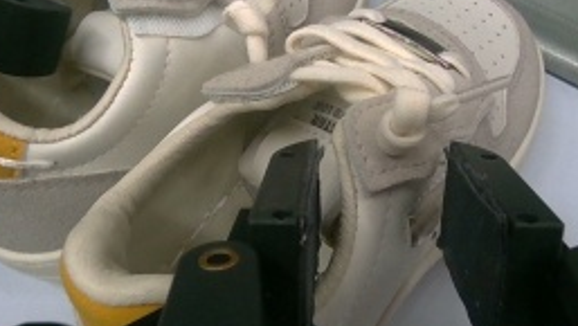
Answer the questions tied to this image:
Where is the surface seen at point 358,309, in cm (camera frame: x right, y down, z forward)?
(1.4, 2.9, 9.7)

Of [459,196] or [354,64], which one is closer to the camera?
[459,196]

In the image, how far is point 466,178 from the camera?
0.086 m

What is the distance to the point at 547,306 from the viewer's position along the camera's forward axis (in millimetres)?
71

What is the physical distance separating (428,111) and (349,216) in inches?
1.04

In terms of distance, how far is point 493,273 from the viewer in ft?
0.242

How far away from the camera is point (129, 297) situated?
84 mm

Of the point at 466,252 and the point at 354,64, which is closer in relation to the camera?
the point at 466,252

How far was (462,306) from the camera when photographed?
135 millimetres

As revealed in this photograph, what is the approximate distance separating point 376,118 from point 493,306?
42 millimetres

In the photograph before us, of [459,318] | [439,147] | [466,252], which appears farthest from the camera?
[459,318]

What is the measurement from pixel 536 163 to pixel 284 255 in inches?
4.70

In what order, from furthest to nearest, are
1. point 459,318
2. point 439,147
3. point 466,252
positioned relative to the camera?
point 459,318
point 439,147
point 466,252

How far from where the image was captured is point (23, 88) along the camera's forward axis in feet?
0.490

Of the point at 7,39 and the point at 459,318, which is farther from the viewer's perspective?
the point at 459,318

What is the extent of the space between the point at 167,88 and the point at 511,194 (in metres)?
0.085

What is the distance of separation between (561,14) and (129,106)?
0.559 feet

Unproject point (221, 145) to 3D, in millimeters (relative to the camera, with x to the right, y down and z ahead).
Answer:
(-14, -4, 107)

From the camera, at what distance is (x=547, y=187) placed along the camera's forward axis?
15.2cm

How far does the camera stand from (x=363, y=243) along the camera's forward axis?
94 mm

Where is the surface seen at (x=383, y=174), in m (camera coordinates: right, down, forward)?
(0.019, 0.002, 0.096)

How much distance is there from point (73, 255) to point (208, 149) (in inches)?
1.24

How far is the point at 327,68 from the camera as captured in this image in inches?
4.32
